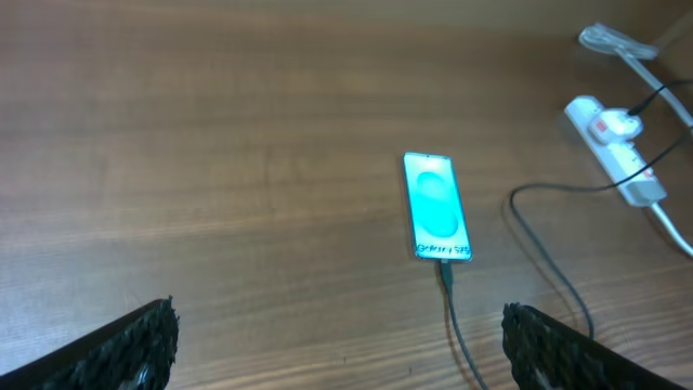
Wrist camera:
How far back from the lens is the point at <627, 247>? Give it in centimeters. 47.8 cm
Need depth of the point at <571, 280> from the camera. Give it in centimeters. 42.6 cm
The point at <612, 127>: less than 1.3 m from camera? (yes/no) yes
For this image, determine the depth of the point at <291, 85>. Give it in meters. 0.492 m
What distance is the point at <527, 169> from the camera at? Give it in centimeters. 51.4 cm
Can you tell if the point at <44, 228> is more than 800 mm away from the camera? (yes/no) no
